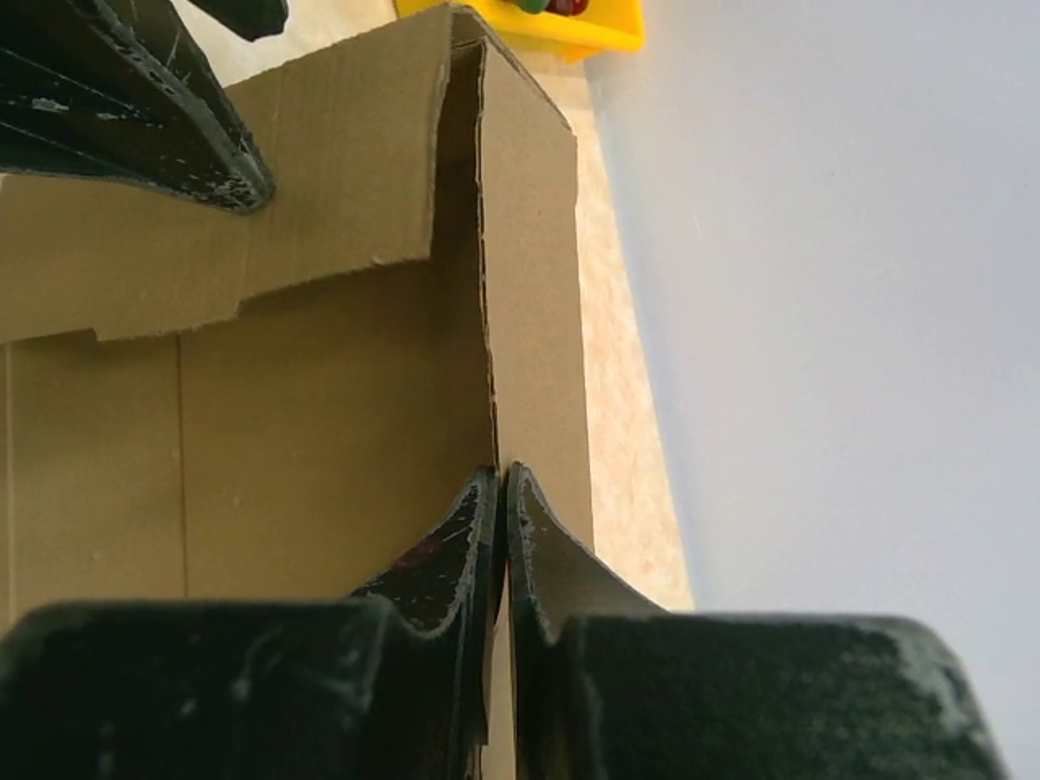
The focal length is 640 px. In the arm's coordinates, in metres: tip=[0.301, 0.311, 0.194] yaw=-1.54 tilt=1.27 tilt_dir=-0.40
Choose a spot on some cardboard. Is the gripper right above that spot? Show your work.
Cardboard: at (251, 402)
Spot straight below the gripper: (151, 489)
Gap right in the picture ≈ 0.016 m
Gap up in the picture ≈ 0.034 m
Picture right, in the arm's axes = (cos(yaw), sin(yaw)) = (cos(-1.54), sin(-1.54)) = (0.031, -1.000)
Picture up, in the arm's axes = (-sin(yaw), cos(yaw)) = (1.000, 0.031)
Move = gap right * picture right + gap up * picture up = 0.016 * (0.031, -1.000) + 0.034 * (1.000, 0.031) = (0.034, -0.015) m
New position = tip + move = (0.301, 0.311) + (0.034, -0.015) = (0.335, 0.296) m
Length of the move = sqrt(0.034^2 + (-0.015)^2) = 0.037 m
Lined up (within 0.02 m)? 0.037 >= 0.02, so no
